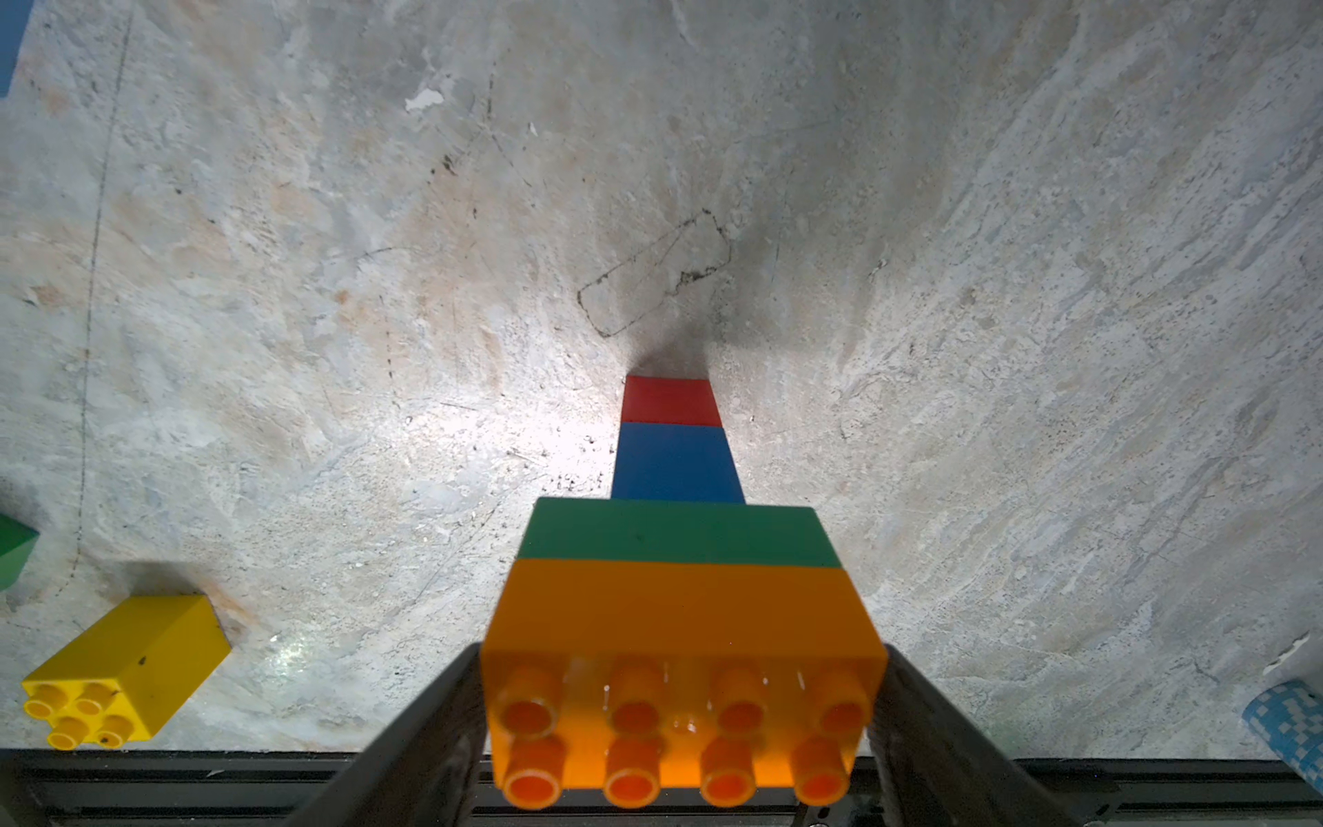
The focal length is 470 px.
A ruler laid along the green oblong lego brick @ x=576, y=529 would read about 61 mm.
The green oblong lego brick @ x=576, y=529 sits 92 mm from the camera.
